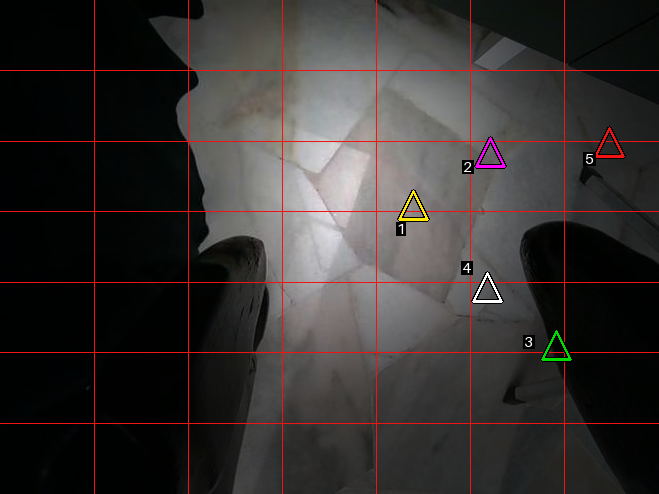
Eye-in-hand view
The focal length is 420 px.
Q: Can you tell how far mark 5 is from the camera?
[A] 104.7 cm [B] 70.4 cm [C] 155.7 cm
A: [B]
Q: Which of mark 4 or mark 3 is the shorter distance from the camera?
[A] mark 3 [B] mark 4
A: [A]
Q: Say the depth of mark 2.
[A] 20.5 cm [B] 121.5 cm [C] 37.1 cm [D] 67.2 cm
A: [D]
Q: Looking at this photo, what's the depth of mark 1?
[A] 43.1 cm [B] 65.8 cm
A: [B]
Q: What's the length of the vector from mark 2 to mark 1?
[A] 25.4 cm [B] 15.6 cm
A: [B]
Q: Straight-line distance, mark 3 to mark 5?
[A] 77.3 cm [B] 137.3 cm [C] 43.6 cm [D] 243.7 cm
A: [A]
